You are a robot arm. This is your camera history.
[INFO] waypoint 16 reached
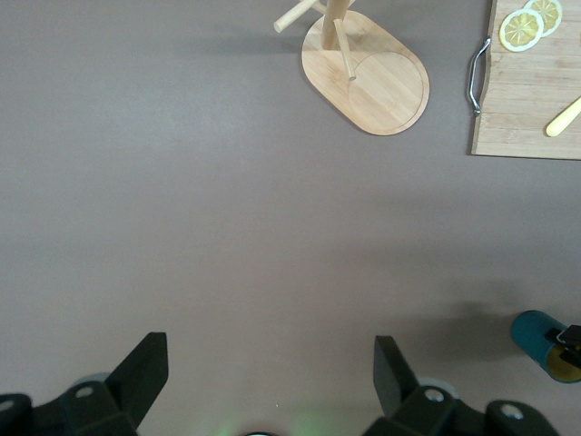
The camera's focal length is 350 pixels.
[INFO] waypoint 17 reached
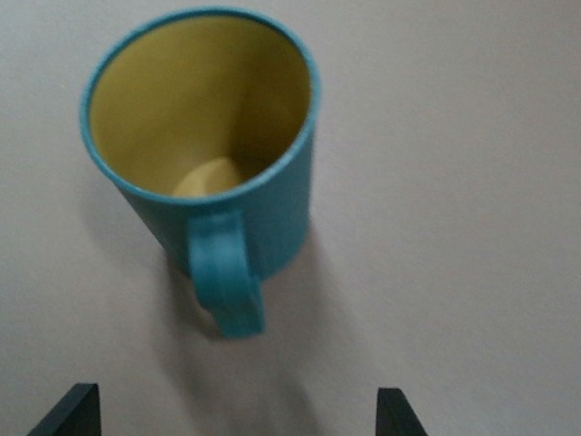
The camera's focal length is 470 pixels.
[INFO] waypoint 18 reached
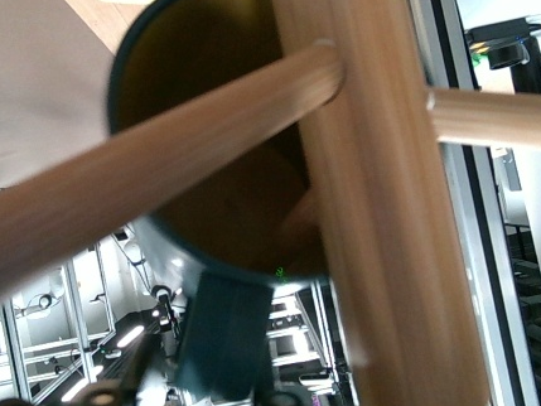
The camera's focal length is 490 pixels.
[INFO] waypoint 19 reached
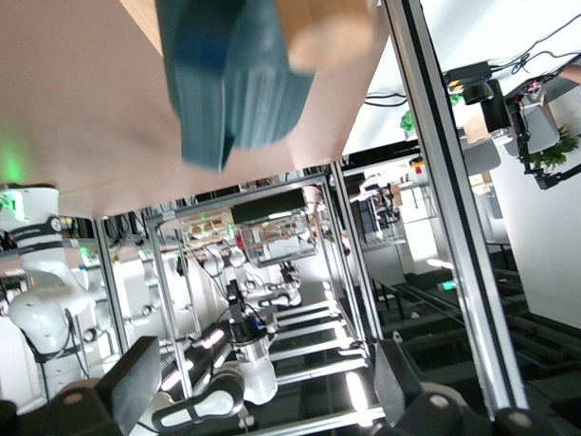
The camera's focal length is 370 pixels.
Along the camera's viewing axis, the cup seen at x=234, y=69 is 129 mm out.
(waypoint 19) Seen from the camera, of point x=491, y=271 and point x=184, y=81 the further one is point x=491, y=271.
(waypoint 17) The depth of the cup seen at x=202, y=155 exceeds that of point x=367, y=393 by 42 mm.
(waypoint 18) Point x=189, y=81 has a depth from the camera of 145 mm.
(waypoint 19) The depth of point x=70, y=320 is 1041 mm.
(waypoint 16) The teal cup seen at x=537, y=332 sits 572 mm from the camera.
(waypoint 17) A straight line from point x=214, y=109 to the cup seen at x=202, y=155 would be 33 mm long.
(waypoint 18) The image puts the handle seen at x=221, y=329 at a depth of 106 mm.
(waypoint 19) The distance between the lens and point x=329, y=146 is 1439 mm.
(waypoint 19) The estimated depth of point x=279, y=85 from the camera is 149 mm.
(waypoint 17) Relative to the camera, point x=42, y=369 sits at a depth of 209 mm.
